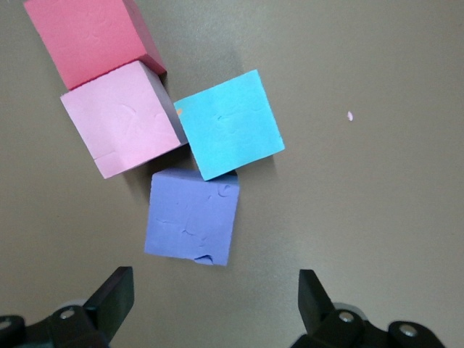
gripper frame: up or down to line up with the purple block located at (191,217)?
Up.

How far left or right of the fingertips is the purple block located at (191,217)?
Left by 2.1 centimeters.

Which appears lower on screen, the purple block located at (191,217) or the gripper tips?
The gripper tips.

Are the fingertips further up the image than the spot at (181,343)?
Yes.

